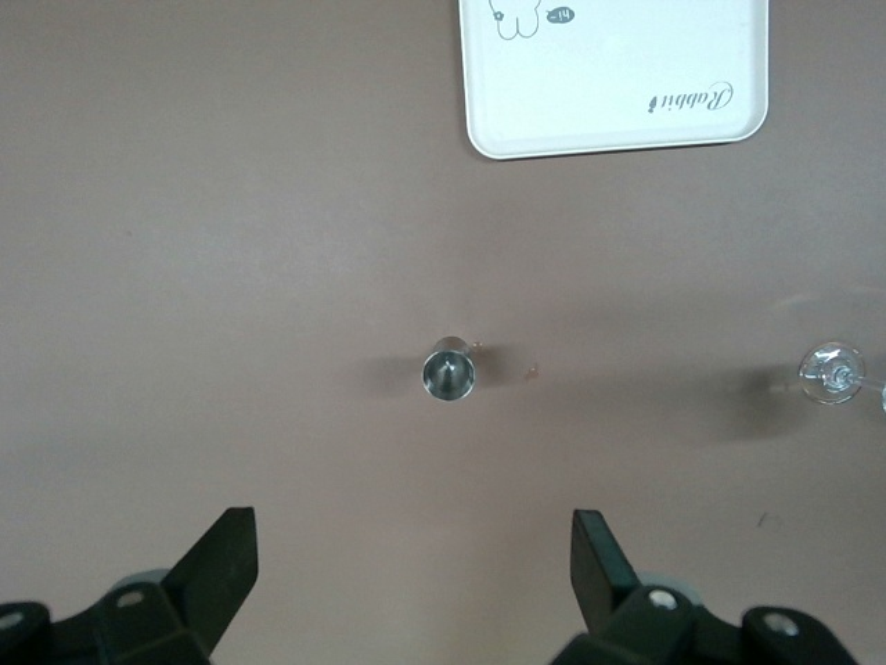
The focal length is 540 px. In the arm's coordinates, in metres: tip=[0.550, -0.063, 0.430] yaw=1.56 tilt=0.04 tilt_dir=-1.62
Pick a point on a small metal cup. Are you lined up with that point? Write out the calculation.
Small metal cup: pixel (450, 374)
Spot straight below the gripper: (449, 376)
Gap right in the picture: about 0.002 m
Gap up in the picture: about 0.002 m
Picture right, in the arm's axes = (cos(yaw), sin(yaw)) = (cos(1.56), sin(1.56)) = (0.011, 1.000)
Picture up, in the arm's axes = (-sin(yaw), cos(yaw)) = (-1.000, 0.011)
Move = gap right * picture right + gap up * picture up = 0.002 * (0.011, 1.000) + 0.002 * (-1.000, 0.011) = (-0.002, 0.002) m
Target = tip + move = (0.550, -0.063) + (-0.002, 0.002) = (0.548, -0.061) m
Distance to move = sqrt((-0.002)^2 + 0.002^2) = 0.003 m
Lined up (within 0.02 m)? 0.003 < 0.02, so yes
